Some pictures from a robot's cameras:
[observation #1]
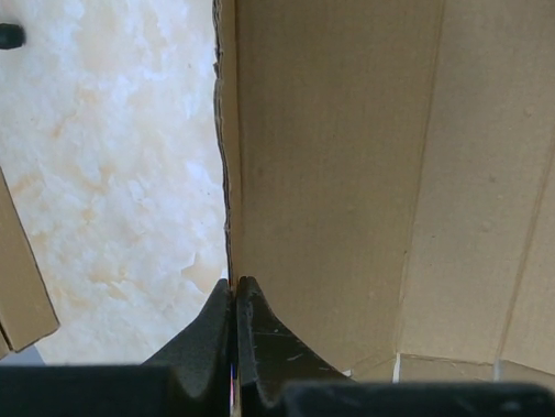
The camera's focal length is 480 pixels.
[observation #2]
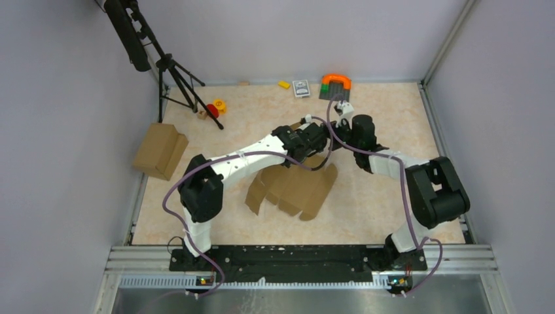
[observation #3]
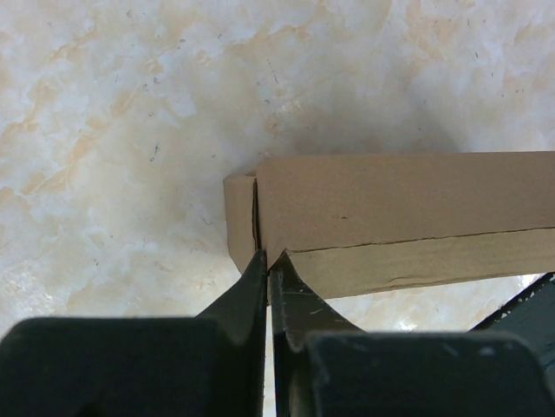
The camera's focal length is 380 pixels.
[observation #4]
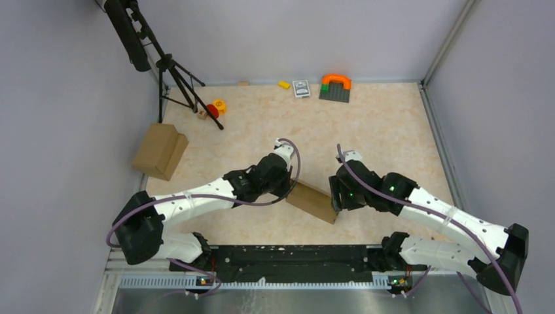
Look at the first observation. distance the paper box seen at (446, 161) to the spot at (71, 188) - 0.305 metres
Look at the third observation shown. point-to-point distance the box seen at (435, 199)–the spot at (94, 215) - 0.183 metres
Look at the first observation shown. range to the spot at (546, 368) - 0.223 metres
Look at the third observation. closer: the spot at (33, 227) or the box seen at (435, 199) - the box seen at (435, 199)
